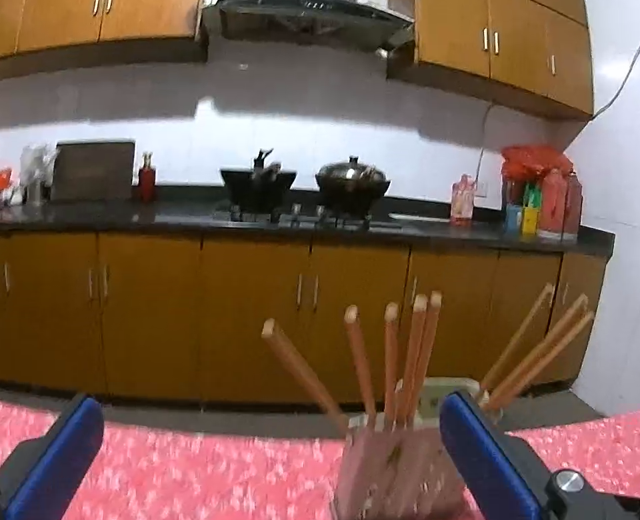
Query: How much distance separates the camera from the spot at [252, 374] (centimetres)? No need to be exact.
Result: Around 152cm.
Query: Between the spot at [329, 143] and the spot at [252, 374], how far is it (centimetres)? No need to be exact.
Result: Around 113cm.
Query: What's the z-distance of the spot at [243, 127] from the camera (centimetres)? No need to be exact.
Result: Around 185cm.
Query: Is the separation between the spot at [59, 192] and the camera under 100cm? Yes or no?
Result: No.
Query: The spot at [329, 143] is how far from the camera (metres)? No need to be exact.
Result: Around 1.94m.
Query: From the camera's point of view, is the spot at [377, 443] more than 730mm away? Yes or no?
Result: No.
